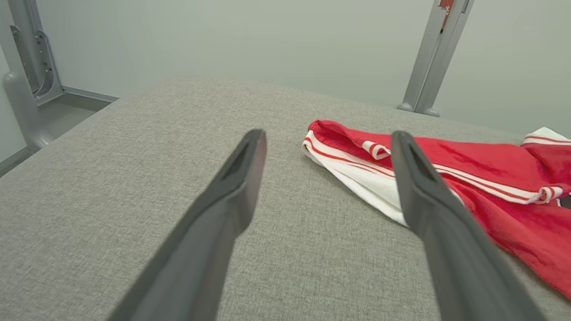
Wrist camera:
Distance from camera: which is greater, the metal frame post near (458, 9) or point (295, 262)? Reply in plain English.
In this photo, of the metal frame post near (458, 9) and point (295, 262), the more distant one is the metal frame post near (458, 9).

Which one's further back, point (378, 317) or point (172, 205)? Reply in plain English.
For point (378, 317) versus point (172, 205), the deeper object is point (172, 205).

Report the point-to-point distance between the metal frame post near (458, 9) and point (161, 262). Reply in plain English.
distance from the metal frame post near (458, 9) to point (161, 262) is roughly 701 millimetres

Roughly how much farther back than point (161, 262) is point (544, 203)? Reply in plain English.
Measured from the camera, point (544, 203) sits behind point (161, 262) by 185 millimetres.

What is the direct line distance between point (446, 162) and point (172, 205)? Reply in plain English.
A straight line from point (446, 162) to point (172, 205) would be 240 millimetres long.

